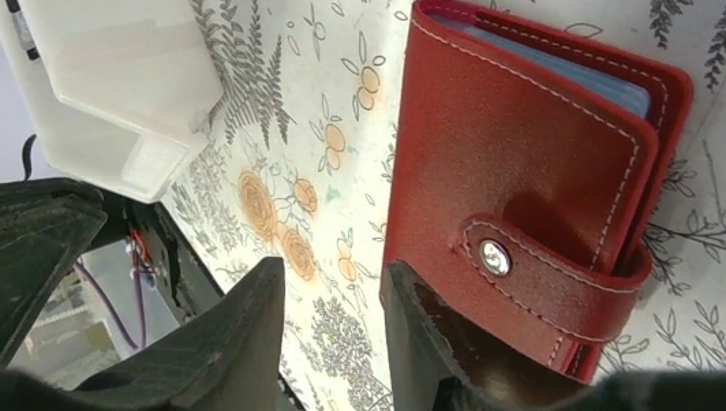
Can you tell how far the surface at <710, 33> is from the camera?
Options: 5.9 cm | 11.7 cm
11.7 cm
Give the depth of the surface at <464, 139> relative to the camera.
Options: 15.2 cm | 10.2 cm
15.2 cm
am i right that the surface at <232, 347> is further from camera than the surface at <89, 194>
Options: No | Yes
No
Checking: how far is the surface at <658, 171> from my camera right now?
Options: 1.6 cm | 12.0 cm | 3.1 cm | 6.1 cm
12.0 cm
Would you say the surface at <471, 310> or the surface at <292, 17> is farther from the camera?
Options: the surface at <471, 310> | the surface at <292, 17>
the surface at <292, 17>
